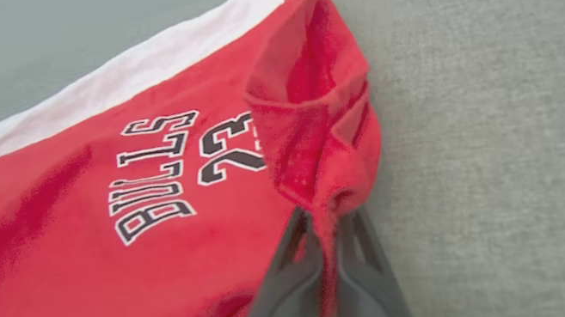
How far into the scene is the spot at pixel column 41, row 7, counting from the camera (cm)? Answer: 65.8
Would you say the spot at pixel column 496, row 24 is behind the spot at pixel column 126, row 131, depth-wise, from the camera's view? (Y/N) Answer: N
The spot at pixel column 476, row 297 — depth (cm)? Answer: 9.3
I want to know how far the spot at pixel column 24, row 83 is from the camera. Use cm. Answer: 29.8
